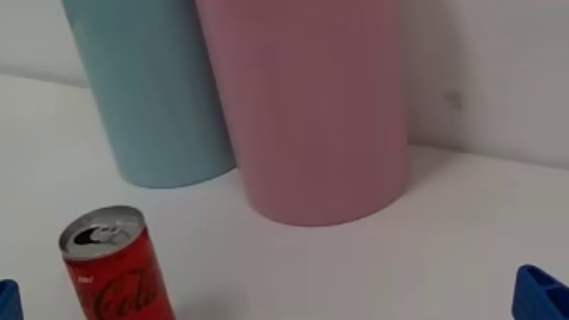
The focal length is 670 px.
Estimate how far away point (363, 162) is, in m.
0.525
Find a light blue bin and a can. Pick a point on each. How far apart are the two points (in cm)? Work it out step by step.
Light blue bin: at (133, 17), depth ≈ 56.9 cm
Can: at (113, 262), depth ≈ 38.2 cm
Offset across the image ≈ 16.6 cm
Depth offset = 56.9 - 38.2 = 18.7 cm
Distance = √(offset across the image² + depth offset²) = √(16.6² + 18.7²) = 25.0 cm
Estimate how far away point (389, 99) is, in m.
0.524
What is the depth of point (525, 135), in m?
0.567
